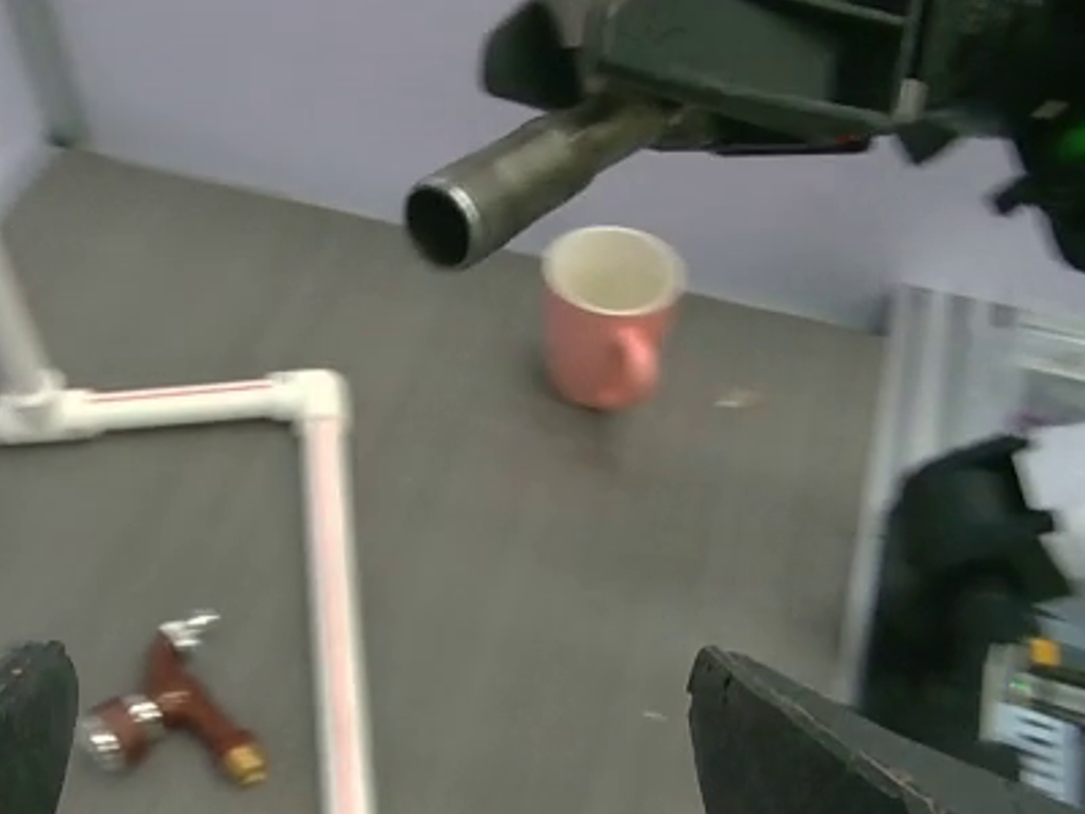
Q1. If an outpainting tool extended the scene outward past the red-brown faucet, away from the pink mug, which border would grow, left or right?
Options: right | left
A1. left

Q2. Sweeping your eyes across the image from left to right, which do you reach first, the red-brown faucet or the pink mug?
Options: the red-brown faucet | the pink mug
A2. the red-brown faucet

